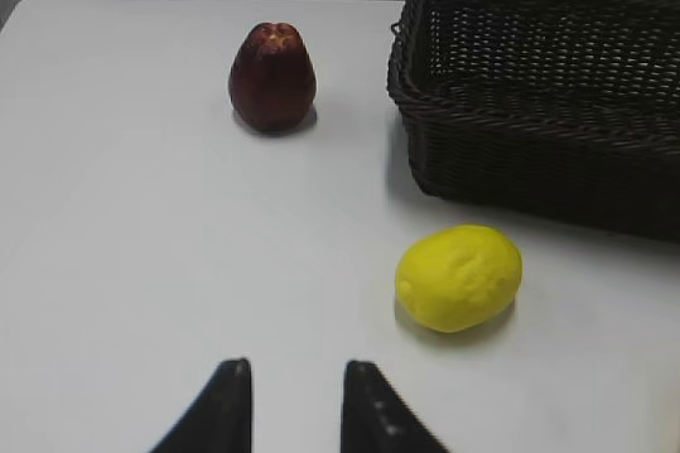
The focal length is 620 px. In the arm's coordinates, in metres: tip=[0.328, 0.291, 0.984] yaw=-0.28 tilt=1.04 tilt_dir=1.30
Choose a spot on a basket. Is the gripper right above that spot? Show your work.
Basket: at (535, 147)
Where the gripper would land: below the picture
Error right in the picture ≈ 0.149 m
Error up in the picture ≈ 0.239 m
Picture right, in the arm's axes = (cos(yaw), sin(yaw)) = (cos(-0.28), sin(-0.28)) = (0.961, -0.276)
Picture up, in the arm's axes = (-sin(yaw), cos(yaw)) = (0.276, 0.961)
Move = error right × picture right + error up × picture up = 0.149 × (0.961, -0.276) + 0.239 × (0.276, 0.961) = (0.209, 0.189) m
Goal = tip + move = (0.328, 0.291) + (0.209, 0.189) = (0.537, 0.480) m
Distance to move = √(0.209² + 0.189²) = 0.282 m
Lined up (within 0.02 m)? 0.282 ≥ 0.02, so no
